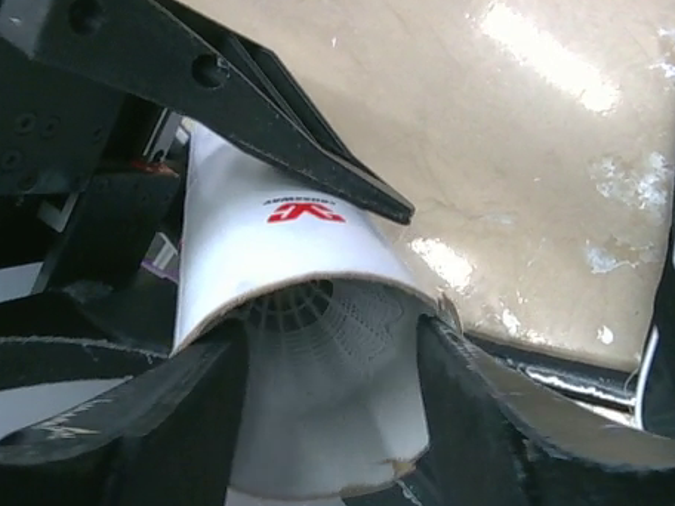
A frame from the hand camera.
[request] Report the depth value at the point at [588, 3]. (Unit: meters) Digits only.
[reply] 0.37
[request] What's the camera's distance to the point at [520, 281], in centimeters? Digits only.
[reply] 39
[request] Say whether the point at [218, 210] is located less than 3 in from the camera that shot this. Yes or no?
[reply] no
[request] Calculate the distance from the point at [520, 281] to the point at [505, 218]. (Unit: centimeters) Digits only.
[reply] 4
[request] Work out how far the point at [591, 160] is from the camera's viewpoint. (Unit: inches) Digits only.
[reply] 15
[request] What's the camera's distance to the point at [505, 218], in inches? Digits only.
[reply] 16
